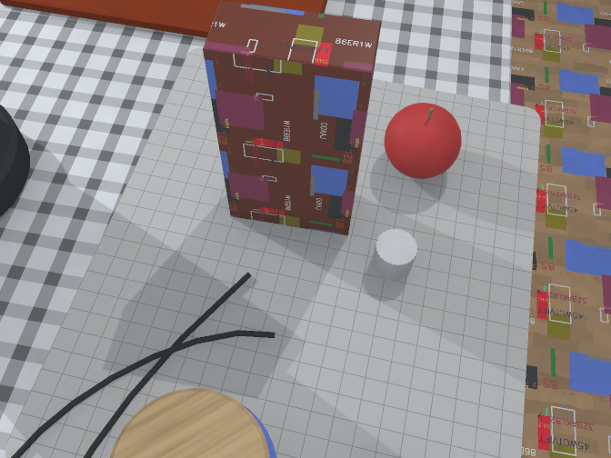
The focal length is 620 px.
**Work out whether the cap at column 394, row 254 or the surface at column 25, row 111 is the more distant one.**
surface at column 25, row 111

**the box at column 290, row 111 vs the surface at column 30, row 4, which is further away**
surface at column 30, row 4

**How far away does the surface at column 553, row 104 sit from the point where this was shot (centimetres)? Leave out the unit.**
170.4

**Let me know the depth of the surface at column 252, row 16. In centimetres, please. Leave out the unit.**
35.4

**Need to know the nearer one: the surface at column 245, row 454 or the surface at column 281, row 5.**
surface at column 245, row 454

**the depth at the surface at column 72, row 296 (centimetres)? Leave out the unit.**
45.8

